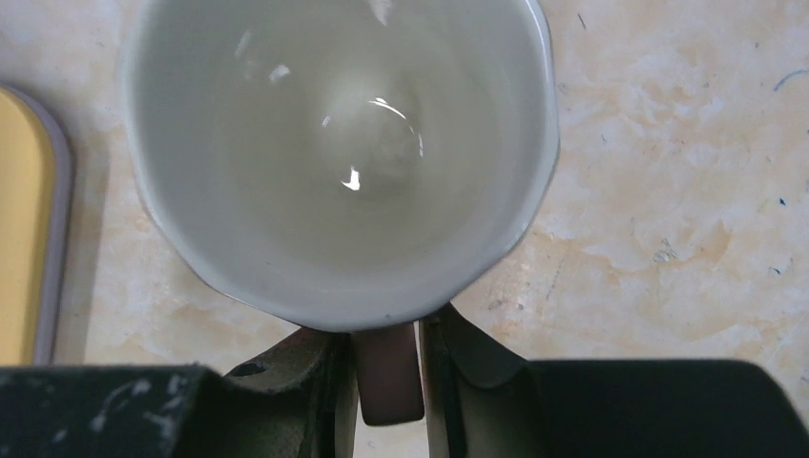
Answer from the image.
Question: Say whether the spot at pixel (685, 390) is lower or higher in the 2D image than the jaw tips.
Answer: lower

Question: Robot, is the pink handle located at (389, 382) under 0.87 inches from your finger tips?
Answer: no

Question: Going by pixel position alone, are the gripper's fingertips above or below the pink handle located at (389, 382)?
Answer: above

